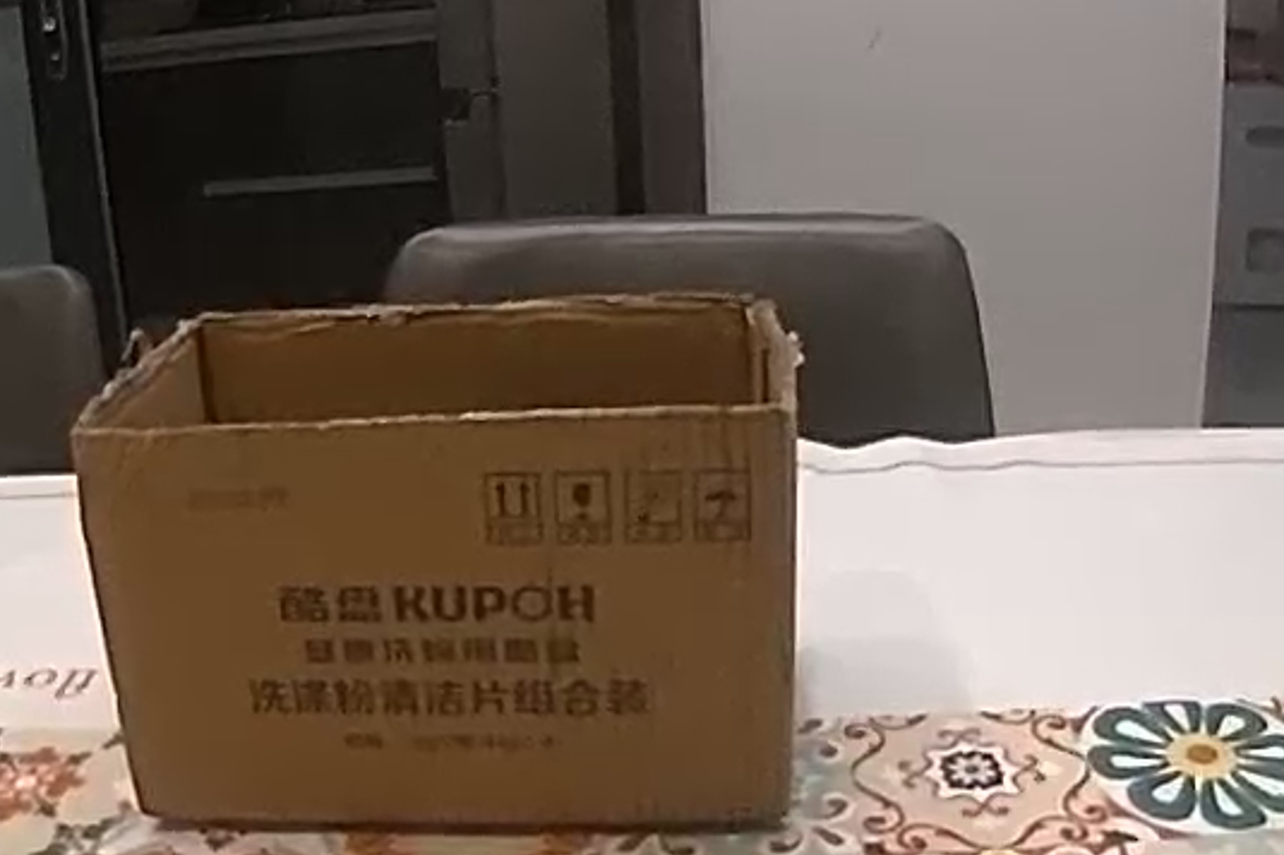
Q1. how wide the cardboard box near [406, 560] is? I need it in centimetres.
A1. approx. 22.8 cm

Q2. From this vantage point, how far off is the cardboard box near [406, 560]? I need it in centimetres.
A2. approx. 46.3 cm

